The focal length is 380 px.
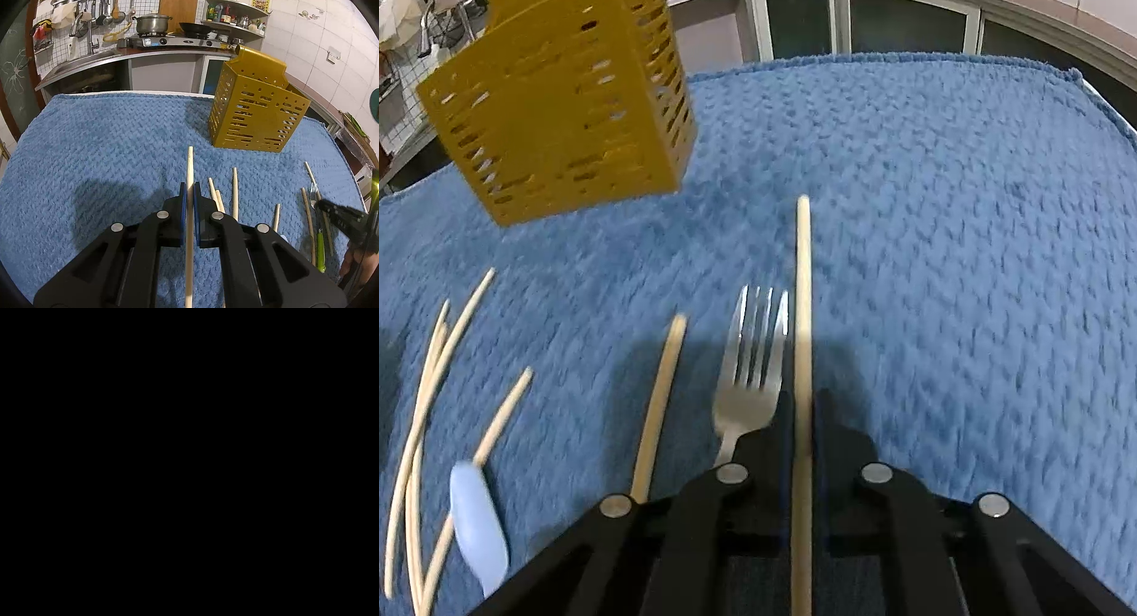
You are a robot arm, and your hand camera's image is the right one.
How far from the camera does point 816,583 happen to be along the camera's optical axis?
93mm

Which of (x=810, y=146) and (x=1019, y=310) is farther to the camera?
(x=810, y=146)

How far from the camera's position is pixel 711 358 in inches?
5.66

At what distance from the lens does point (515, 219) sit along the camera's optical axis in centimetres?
22.3

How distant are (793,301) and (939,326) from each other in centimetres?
5.9

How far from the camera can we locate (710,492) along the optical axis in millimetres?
75

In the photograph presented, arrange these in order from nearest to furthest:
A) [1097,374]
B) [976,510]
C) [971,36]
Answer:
[976,510] → [1097,374] → [971,36]

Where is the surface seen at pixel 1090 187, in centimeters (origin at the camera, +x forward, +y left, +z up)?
(16.3, -21.0, 7.8)

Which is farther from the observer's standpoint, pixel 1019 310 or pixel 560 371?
pixel 560 371

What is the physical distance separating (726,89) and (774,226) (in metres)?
0.176

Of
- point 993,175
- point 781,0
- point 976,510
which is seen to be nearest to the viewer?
point 976,510

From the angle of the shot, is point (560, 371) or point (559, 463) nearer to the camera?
point (559, 463)

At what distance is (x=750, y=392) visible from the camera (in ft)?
0.438

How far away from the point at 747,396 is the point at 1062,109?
13.59 inches

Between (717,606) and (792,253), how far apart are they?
0.141 meters

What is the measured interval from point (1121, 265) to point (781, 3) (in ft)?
3.905

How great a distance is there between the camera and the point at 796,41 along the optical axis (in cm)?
101.9

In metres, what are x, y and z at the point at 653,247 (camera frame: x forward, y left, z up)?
(0.183, 0.053, 0.029)

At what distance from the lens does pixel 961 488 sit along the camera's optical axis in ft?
0.333

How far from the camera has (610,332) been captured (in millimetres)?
159

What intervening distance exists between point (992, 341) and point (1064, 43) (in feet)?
2.743

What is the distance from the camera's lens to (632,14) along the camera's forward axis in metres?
0.130

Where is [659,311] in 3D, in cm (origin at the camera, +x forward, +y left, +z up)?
(16.0, 4.3, -0.2)
